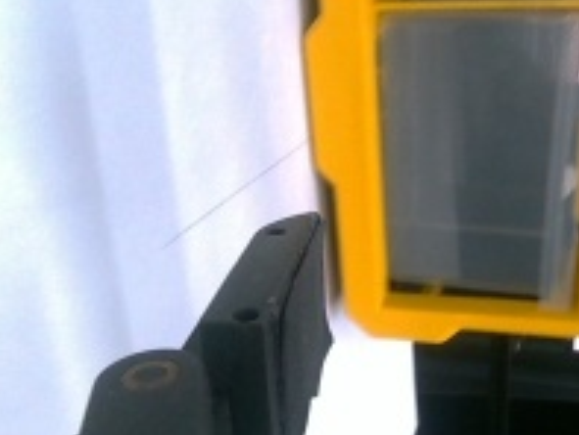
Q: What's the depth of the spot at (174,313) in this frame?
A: 0.170 meters
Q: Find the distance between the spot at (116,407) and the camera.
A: 0.068 meters
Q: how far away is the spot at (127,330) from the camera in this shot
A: 0.153 meters
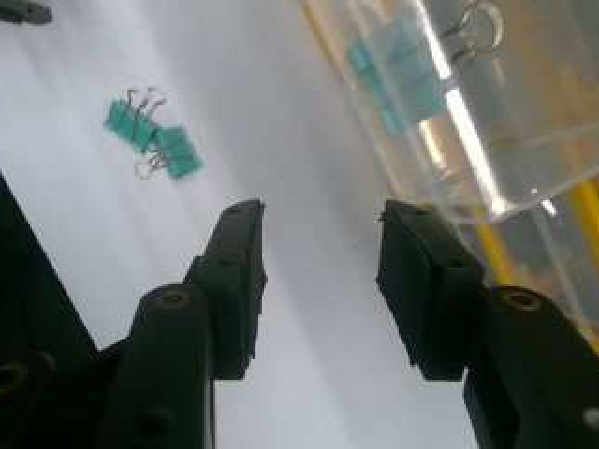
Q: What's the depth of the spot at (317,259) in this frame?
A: 0.402 meters
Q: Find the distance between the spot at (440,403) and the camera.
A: 0.428 meters
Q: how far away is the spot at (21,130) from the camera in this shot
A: 0.351 meters
